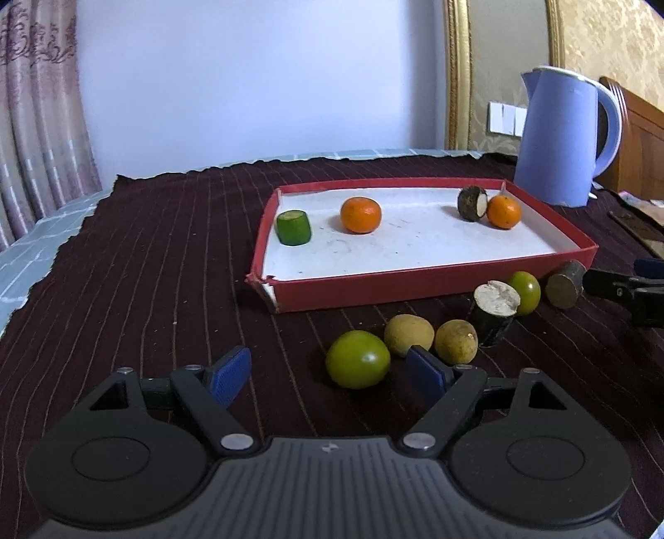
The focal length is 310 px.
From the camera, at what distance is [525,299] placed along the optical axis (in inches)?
7.60

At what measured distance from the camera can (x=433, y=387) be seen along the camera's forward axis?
103 mm

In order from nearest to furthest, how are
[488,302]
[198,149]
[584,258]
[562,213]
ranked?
[488,302]
[584,258]
[562,213]
[198,149]

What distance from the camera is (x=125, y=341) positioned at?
19.7cm

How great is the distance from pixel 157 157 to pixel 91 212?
20.09 inches

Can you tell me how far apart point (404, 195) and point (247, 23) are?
778mm

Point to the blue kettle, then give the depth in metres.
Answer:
(567, 136), 0.340 metres

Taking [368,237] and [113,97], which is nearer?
[368,237]

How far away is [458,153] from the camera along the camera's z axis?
0.670 meters

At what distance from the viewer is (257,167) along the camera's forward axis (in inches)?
22.69

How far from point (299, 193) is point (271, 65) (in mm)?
663

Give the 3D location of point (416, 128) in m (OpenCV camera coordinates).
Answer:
(0.268, -0.451, 0.851)

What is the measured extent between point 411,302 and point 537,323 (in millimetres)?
103

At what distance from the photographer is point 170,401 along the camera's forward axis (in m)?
0.084

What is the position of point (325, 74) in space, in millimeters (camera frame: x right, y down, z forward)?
(-10, -584, 765)

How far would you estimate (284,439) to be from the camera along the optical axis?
0.061 m

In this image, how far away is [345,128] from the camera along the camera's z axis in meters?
0.861

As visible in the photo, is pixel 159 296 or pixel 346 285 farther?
pixel 159 296
